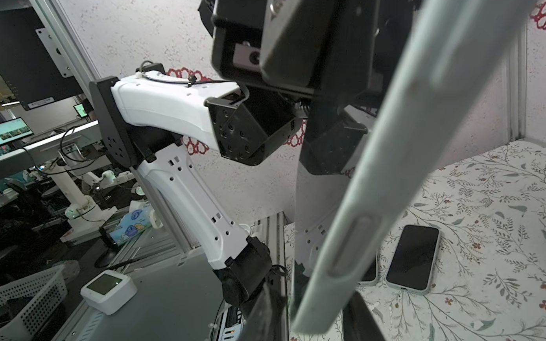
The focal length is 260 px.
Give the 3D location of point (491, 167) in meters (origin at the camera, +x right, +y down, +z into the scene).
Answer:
(0.550, -0.006, 0.590)

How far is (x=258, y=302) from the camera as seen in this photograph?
0.09 meters

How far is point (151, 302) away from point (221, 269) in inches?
13.71

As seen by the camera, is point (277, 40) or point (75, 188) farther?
point (75, 188)

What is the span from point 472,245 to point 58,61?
1038mm

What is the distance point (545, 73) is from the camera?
0.55m

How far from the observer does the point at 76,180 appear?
1188 millimetres

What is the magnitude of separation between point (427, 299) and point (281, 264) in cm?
30.6

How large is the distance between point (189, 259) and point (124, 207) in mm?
654

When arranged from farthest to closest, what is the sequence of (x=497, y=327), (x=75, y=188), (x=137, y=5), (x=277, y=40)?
1. (x=75, y=188)
2. (x=137, y=5)
3. (x=497, y=327)
4. (x=277, y=40)

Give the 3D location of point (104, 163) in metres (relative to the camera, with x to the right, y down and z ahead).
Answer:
(-0.475, -0.023, 0.844)

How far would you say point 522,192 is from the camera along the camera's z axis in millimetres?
489

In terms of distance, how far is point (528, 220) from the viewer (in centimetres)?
43.5

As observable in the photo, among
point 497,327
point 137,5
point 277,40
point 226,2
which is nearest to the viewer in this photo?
point 277,40

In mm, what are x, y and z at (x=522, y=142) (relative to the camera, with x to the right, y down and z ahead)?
(671, -68, 613)

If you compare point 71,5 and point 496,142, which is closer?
point 71,5

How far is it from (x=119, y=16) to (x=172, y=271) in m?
0.59

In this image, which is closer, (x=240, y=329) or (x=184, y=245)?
(x=240, y=329)

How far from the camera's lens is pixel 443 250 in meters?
0.46

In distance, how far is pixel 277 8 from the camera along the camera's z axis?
0.314 ft

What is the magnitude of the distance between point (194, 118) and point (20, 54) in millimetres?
704

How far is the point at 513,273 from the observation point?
0.38 m

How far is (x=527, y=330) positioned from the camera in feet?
1.03
